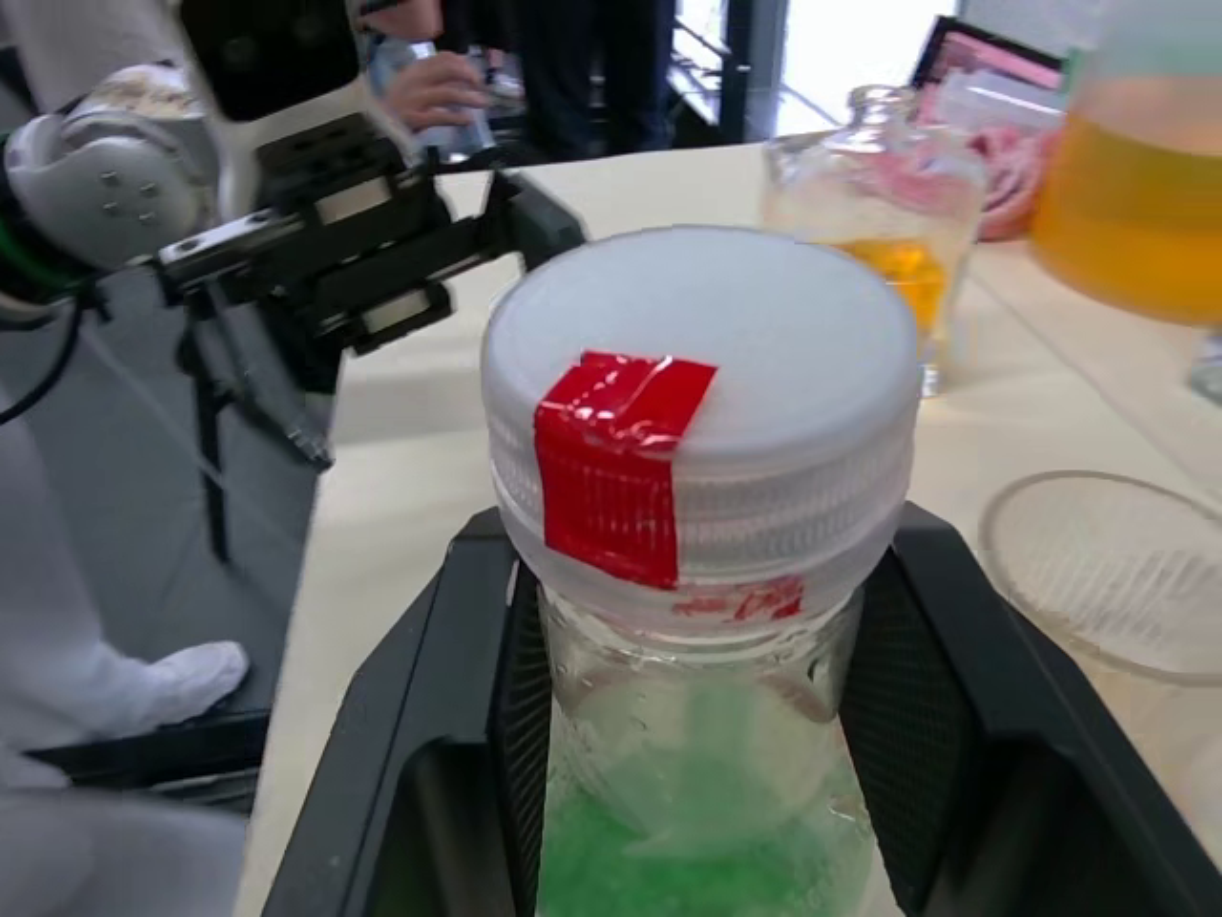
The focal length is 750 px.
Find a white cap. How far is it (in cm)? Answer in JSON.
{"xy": [791, 469], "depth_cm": 5.4}
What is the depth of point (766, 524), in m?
0.06
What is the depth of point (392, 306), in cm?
21.7
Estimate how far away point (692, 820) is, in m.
0.08
